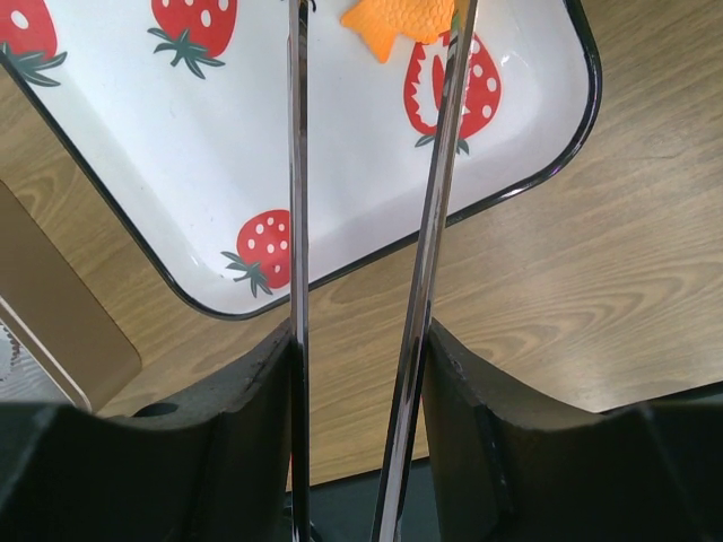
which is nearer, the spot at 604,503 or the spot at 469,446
Comparing the spot at 604,503 with the spot at 469,446, the nearer to the camera is the spot at 604,503.
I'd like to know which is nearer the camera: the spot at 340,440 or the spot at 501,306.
In this photo, of the spot at 340,440 and the spot at 501,306, the one closer to the camera is the spot at 501,306.
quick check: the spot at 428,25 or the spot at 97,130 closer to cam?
Looking at the spot at 428,25 and the spot at 97,130, the camera sits closer to the spot at 428,25.
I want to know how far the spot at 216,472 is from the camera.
The camera sees the spot at 216,472 at a depth of 6.5 centimetres.
